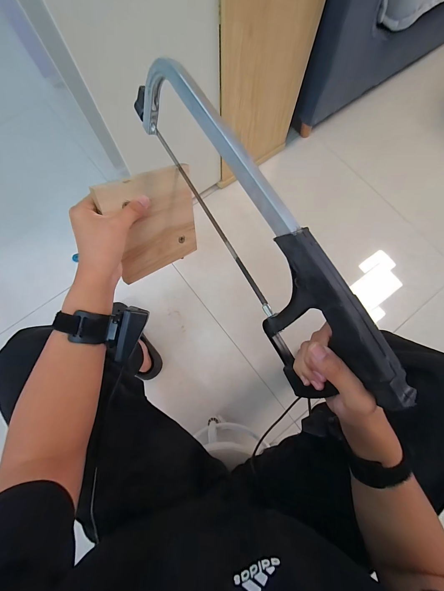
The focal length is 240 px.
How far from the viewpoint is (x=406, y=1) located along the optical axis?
0.66m

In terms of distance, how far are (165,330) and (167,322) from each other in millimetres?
28

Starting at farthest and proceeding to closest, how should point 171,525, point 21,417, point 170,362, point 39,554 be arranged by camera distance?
point 170,362 > point 171,525 > point 21,417 > point 39,554

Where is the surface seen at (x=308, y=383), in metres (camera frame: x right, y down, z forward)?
(0.090, 0.091, 0.252)

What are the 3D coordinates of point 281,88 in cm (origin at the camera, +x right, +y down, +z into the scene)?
(17.6, -61.0, 71.2)

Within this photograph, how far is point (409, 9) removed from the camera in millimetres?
669

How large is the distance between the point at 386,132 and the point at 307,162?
40.8 centimetres

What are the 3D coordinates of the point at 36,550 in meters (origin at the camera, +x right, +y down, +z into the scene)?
(-0.141, 0.195, 0.185)

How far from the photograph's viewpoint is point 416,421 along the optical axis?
31.6cm

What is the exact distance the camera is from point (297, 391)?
0.29 meters

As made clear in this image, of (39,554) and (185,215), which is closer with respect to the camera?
(39,554)

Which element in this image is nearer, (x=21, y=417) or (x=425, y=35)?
(x=21, y=417)

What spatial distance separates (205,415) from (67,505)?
54.4 cm

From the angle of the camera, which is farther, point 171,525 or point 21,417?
point 171,525

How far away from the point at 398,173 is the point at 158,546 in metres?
1.53

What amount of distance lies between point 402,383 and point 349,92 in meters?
1.09

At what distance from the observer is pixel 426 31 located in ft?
2.75

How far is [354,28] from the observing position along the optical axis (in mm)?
621

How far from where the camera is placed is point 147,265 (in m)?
0.38

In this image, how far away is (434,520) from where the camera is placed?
263 millimetres

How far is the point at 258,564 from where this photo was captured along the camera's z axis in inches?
8.68

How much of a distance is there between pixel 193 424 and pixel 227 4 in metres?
0.97

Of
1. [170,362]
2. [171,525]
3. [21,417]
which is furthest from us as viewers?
[170,362]
